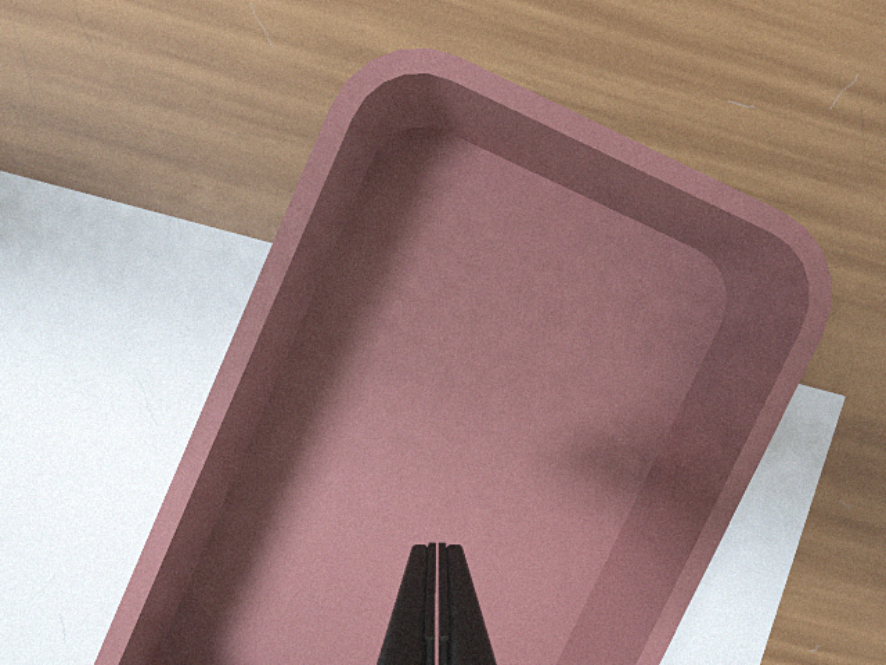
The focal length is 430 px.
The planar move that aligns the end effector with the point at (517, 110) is 2.4 centimeters to the right and 12.3 centimeters up.
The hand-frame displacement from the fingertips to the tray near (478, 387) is 1.7 centimeters to the right, 3.0 centimeters up and 7.4 centimeters forward.
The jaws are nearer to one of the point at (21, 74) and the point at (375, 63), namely the point at (375, 63).
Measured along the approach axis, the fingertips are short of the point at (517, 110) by 3.7 centimeters.
